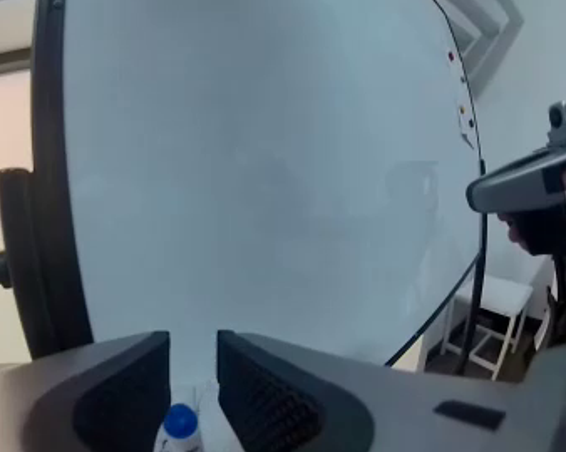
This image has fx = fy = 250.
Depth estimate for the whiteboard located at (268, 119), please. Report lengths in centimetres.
about 20.0 centimetres
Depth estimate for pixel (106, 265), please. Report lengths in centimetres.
about 12.4 centimetres
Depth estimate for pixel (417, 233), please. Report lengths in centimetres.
about 42.7 centimetres
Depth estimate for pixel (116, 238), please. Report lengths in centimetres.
about 12.7 centimetres
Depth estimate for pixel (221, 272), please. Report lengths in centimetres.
about 17.8 centimetres
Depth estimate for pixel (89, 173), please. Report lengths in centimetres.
about 11.3 centimetres
